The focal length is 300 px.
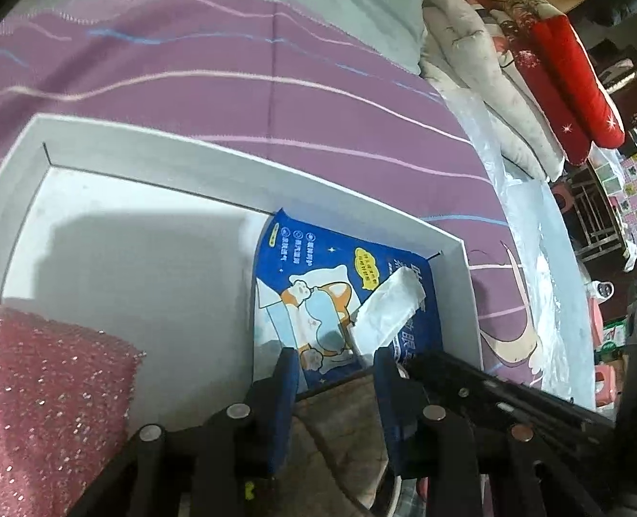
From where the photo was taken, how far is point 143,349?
109 mm

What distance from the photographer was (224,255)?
140mm

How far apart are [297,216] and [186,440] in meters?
0.123

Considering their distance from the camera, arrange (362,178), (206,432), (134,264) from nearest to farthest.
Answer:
(206,432) → (134,264) → (362,178)

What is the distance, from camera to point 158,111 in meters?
0.127

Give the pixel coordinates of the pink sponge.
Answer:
(34,413)

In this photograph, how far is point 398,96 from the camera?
0.217m

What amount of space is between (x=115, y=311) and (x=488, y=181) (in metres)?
0.312

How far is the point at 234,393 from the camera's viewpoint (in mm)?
121

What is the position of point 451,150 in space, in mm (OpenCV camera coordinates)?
(116, -98, 234)

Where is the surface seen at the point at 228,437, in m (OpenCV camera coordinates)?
(-0.024, 0.046, 0.065)

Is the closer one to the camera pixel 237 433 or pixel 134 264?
pixel 237 433

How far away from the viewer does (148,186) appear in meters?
0.130

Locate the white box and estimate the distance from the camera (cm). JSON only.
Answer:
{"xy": [97, 150], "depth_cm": 10.4}

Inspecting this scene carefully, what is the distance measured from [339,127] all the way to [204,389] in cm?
16.5

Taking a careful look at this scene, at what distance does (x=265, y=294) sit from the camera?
0.141 metres

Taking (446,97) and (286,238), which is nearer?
(286,238)

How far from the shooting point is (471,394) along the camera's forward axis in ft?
0.387

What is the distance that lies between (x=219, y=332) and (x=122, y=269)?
55 millimetres
